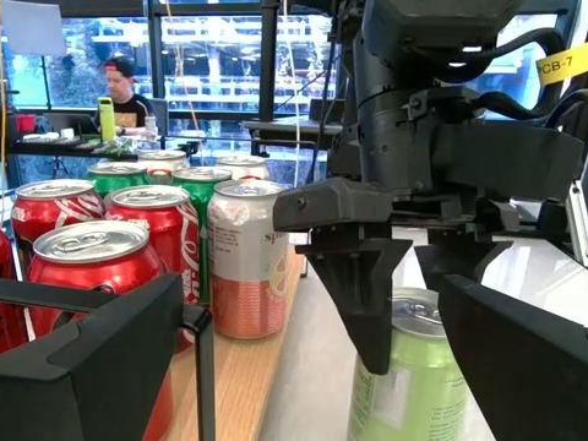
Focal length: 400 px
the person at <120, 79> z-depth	2666 millimeters
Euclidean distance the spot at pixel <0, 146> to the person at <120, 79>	945 millimeters
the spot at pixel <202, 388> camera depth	118 millimeters
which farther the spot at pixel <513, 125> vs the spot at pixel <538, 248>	the spot at pixel <538, 248>
